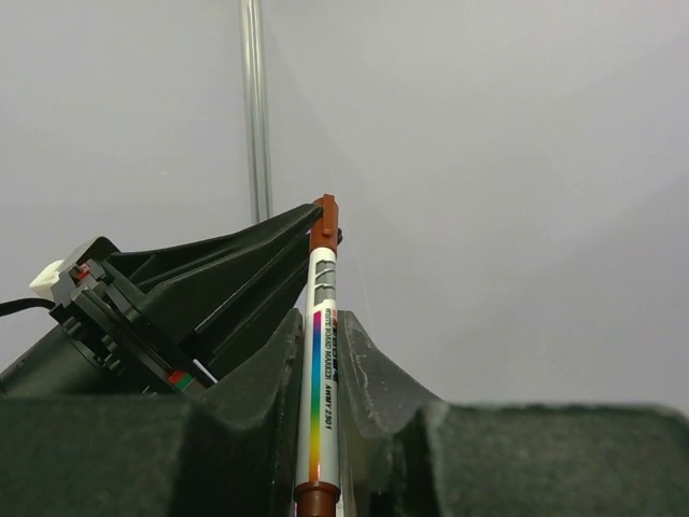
Order the surface at 686,254 and the surface at 321,123 by distance to the camera: which is closest?
=> surface at 686,254
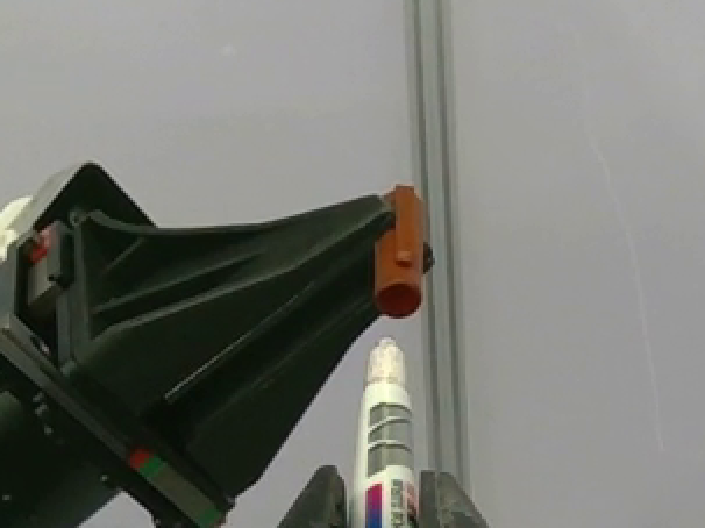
Order the surface at 680,22 and the surface at 159,436 by distance to the camera: which is closest?
=> surface at 159,436
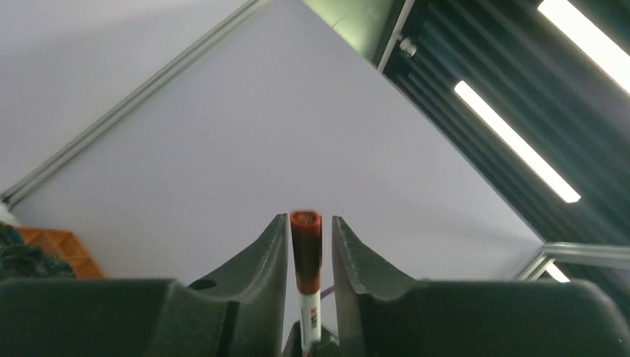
Order the surface at 273,28 and the surface at 449,134 by distance to the camera: which is closest?
=> surface at 273,28
